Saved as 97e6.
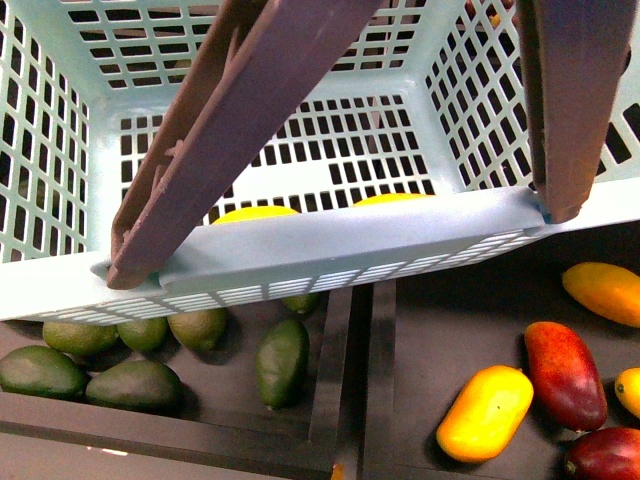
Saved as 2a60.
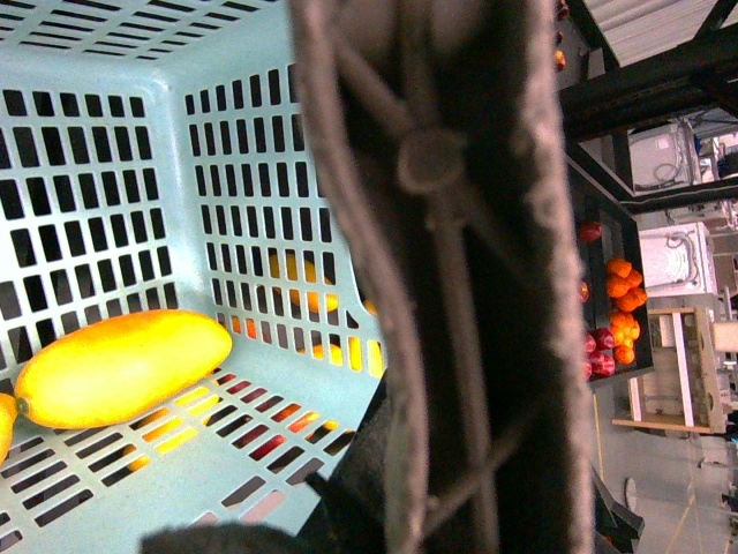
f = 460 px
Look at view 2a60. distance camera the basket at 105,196 27.8 cm from the camera.
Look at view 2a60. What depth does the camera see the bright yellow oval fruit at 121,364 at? Estimated at 26.6 cm.
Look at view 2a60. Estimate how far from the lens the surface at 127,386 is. Roughly 26.8 cm.
